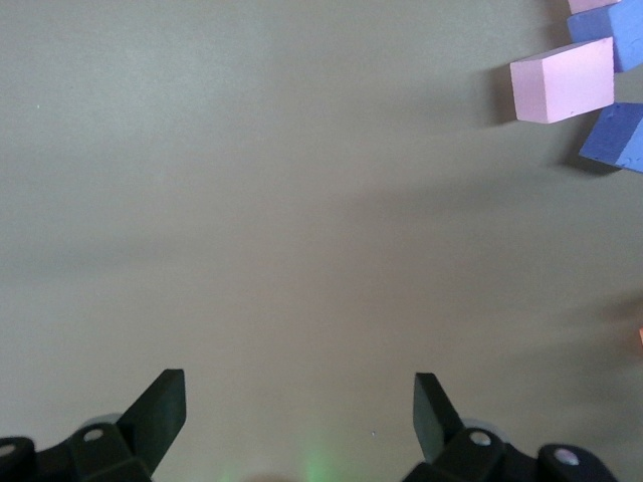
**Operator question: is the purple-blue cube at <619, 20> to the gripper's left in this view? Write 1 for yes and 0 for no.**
0

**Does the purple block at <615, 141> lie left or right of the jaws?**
Right.

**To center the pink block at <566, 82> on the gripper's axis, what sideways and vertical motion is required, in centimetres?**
23.7 centimetres right; 19.7 centimetres up.

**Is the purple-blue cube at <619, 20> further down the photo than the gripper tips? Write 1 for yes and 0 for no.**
0.

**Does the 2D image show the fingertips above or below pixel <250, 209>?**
Below.

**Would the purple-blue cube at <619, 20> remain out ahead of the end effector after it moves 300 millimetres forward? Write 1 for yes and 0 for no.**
0

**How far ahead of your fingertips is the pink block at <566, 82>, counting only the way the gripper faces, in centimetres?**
Approx. 21.6 centimetres.

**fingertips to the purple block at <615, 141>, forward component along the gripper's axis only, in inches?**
Approx. 9.9 inches.

